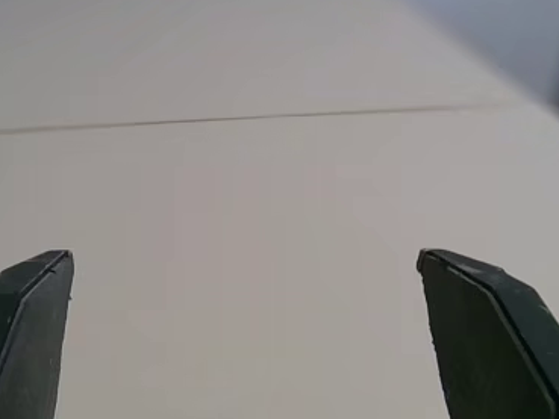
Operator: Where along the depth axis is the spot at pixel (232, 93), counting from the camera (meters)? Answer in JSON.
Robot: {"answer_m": 0.492}
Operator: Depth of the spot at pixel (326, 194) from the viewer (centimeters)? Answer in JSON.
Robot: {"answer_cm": 35.9}
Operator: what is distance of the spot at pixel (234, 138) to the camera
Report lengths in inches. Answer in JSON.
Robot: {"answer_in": 16.6}
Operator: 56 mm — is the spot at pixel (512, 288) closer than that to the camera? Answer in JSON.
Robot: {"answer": false}
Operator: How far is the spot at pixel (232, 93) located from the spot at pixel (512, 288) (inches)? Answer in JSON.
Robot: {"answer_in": 16.2}
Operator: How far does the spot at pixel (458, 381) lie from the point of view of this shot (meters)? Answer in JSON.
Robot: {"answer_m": 0.108}
